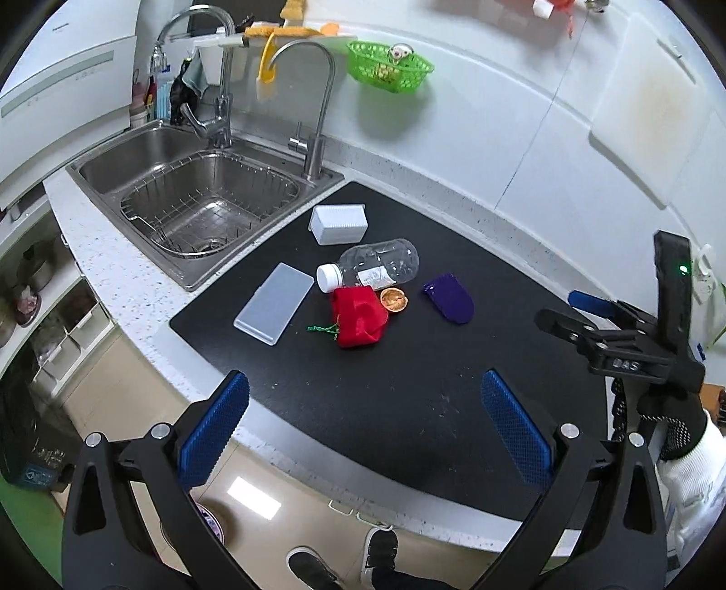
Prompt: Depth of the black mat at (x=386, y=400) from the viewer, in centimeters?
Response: 27.0

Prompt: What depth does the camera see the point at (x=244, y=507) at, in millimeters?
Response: 685

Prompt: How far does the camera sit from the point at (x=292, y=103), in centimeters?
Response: 53.3

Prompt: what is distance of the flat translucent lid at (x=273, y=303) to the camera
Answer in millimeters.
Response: 300

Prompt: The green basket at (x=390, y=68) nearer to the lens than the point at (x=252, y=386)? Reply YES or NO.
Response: NO

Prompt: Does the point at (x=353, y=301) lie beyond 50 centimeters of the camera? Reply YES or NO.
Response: NO

